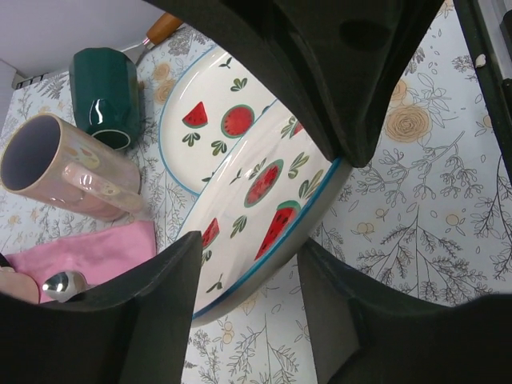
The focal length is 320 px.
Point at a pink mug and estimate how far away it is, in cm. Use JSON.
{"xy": [64, 167], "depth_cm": 28.8}
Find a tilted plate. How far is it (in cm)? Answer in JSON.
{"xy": [256, 208], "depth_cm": 18.9}
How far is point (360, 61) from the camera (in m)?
0.064
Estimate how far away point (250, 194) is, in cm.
21.3
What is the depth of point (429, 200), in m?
0.262
